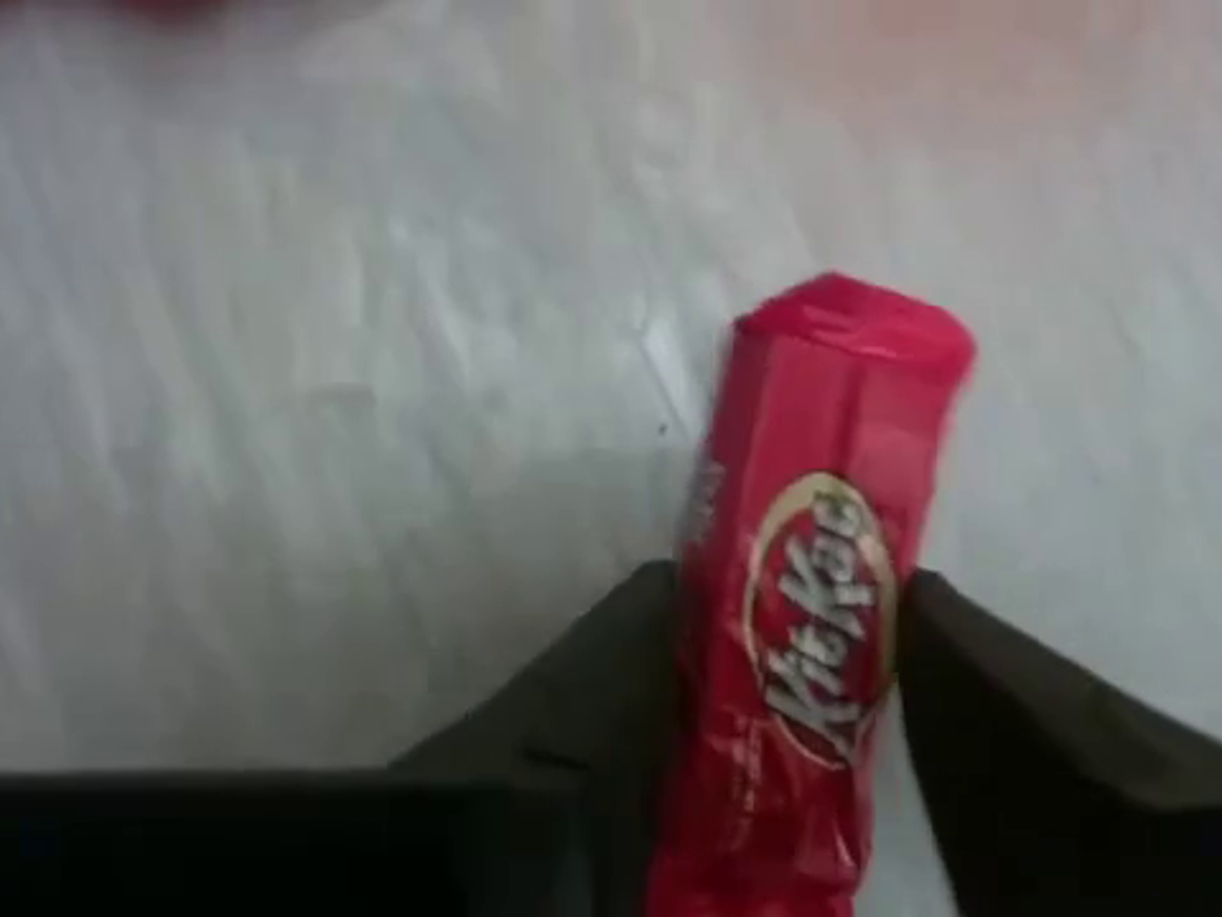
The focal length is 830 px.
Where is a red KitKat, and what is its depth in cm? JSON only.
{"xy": [808, 645], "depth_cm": 8.8}
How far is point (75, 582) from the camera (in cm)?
9.6
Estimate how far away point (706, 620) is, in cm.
8.9
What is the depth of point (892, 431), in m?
0.092
